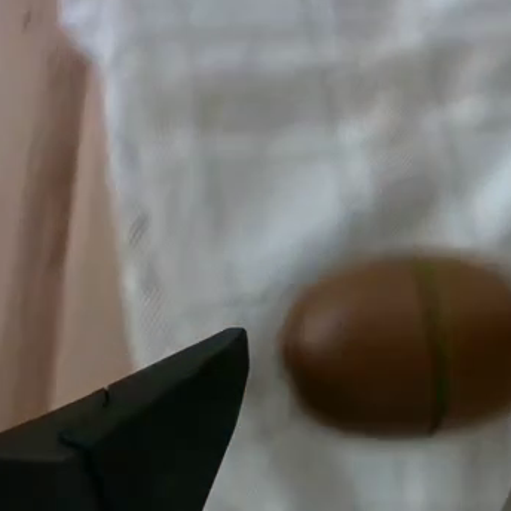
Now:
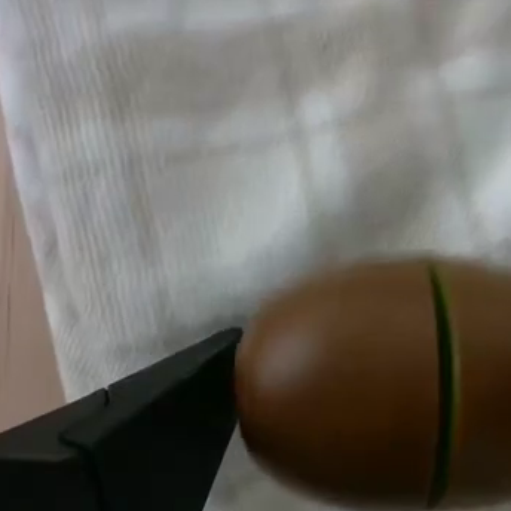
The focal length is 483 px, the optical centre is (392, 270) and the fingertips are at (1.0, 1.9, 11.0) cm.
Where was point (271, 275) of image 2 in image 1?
[315, 257]
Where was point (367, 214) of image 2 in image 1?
[389, 213]
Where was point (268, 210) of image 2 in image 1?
[312, 208]
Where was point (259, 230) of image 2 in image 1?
[305, 224]
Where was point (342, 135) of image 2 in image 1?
[370, 153]
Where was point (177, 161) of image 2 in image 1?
[244, 168]
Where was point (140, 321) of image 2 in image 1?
[212, 288]
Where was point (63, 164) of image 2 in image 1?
[159, 165]
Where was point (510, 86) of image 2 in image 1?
[500, 123]
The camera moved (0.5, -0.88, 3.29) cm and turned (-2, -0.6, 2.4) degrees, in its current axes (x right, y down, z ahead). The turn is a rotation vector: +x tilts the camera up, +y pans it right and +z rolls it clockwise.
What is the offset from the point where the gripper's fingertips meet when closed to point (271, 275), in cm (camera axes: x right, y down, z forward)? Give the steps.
Match in image 1: (315, 257)
Lens distortion: small
Without the rotation = (315, 257) rotated by (2, 0.6, -2.4) degrees = (319, 243)
Disparity in x = 319 − 271 = 48 px
Pixels from centre = 319 − 392 = -73 px
Depth = (focal length × move right − pixels from centre × move ahead) / disparity = (483 × 0.5 − (-73) × 3.29) / 48 = (241.5 − (-240.17)) / 48 = 481.67 / 48 = 10.0 cm
Right of the camera = (x − centre x) × depth / focal length = (271 − 392) × 10.0 / 483 = -2.5 cm
Down from the camera = (y − centre y) × depth / focal length = (275 − 270) × 10.0 / 483 = 0.1 cm
Offset = (right, down, depth) − fingertips = (-2.5, 0.1, 10.0) − (1.0, 1.9, 11.0) = (-3.5, -1.8, -1.0) cm
Between the fingers? no
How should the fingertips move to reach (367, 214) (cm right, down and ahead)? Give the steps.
Match in image 1: (389, 213)
Lens distortion: small
Without the rotation = (389, 213) rotated by (2, 0.6, -2.4) degrees = (391, 196)
Disparity in x = 391 − 367 = 24 px
Pixels from centre = 391 − 392 = -1 px
Depth = (focal length × move right − pixels from centre × move ahead) / disparity = (483 × 0.5 − (-1) × 3.29) / 24 = (241.5 − (-3.29)) / 24 = 244.79 / 24 = 10.2 cm
Right of the camera = (x − centre x) × depth / focal length = (367 − 392) × 10.2 / 483 = -0.5 cm
Down from the camera = (y − centre y) × depth / focal length = (214 − 270) × 10.2 / 483 = -1.2 cm
Offset = (right, down, depth) − fingertips = (-0.5, -1.2, 10.2) − (1.0, 1.9, 11.0) = (-1.5, -3.1, -0.8) cm
Between the fingers? no
